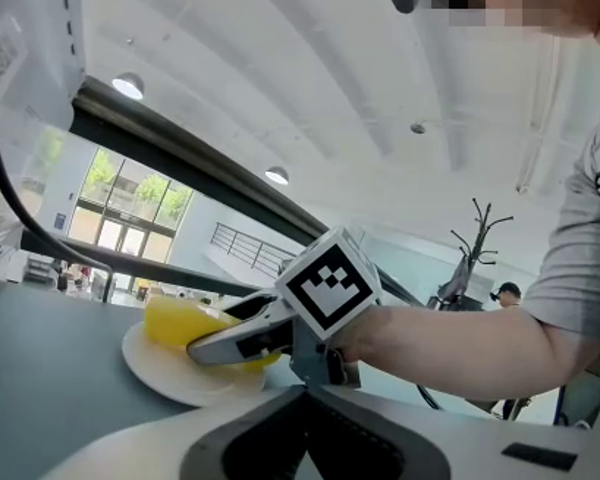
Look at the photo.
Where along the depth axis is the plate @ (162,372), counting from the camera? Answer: roughly 0.16 meters
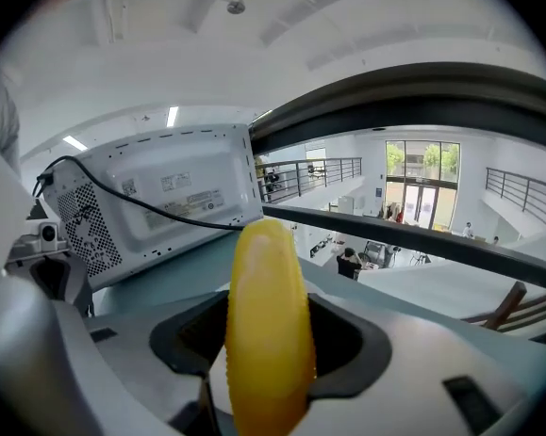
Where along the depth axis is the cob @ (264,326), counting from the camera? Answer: roughly 0.07 meters
